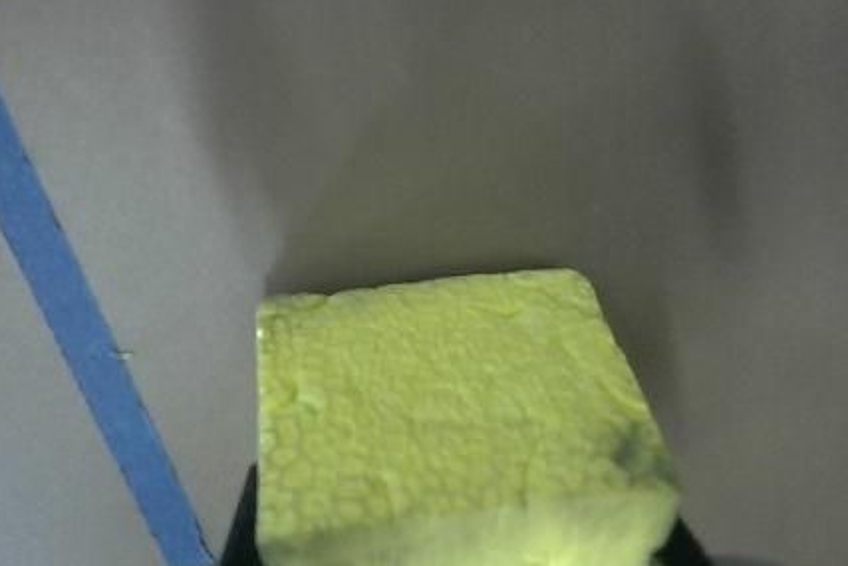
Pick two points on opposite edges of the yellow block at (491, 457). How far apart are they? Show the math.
Real size ≈ 5.9 cm
Endpoints: (261, 457), (670, 457)
Apparent size = 670 - 261 = 409 px
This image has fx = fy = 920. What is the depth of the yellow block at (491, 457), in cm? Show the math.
Distance = focal length × real size / apparent size = 920 × 5.9 / 409 = 13.3 cm
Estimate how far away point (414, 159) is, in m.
0.16
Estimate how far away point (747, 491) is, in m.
0.20
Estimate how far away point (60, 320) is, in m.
0.17
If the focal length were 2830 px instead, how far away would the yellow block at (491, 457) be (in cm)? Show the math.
Distance = focal length × real size / apparent size = 2830 × 5.9 / 409 = 40.8 cm
